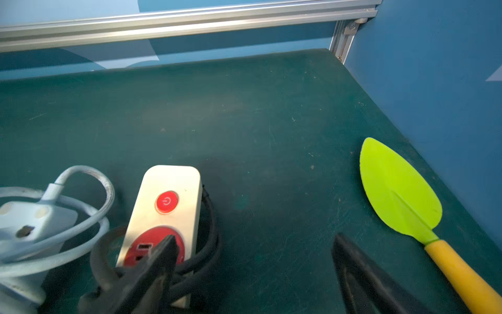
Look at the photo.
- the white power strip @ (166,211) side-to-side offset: left by 65 mm
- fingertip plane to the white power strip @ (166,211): 36 mm
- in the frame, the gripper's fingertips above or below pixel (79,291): above
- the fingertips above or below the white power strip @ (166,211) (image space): below
